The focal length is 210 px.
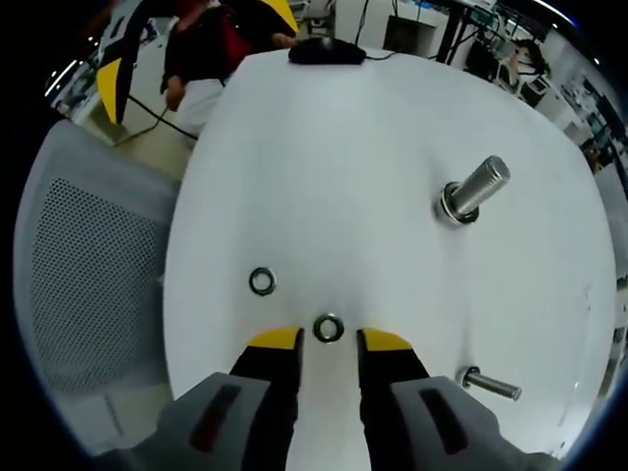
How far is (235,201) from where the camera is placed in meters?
0.152

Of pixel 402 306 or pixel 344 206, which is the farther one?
pixel 344 206

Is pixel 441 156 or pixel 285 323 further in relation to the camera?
pixel 441 156

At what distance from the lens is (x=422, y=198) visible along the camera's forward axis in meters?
0.149

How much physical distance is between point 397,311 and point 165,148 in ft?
5.635

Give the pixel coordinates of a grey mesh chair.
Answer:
(89, 266)

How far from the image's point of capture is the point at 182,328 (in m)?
0.124

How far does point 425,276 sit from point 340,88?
0.215 metres

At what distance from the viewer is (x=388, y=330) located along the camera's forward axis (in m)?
0.122

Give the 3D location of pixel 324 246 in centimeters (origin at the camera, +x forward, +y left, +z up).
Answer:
(13.9, -0.2, -0.4)

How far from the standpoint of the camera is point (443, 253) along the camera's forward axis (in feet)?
0.445

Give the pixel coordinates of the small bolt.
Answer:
(491, 386)

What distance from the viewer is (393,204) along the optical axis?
148mm

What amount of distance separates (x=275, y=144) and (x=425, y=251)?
0.152 metres

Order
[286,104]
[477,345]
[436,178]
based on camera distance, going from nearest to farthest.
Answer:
[477,345], [436,178], [286,104]

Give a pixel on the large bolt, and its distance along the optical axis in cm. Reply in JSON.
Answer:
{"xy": [473, 189], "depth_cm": 10.4}

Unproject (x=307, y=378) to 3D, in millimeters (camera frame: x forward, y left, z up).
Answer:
(114, 9, -89)

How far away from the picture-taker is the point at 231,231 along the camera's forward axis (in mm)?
145

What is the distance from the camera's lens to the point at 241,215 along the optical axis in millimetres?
148

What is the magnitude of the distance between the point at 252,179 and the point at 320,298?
0.351ft
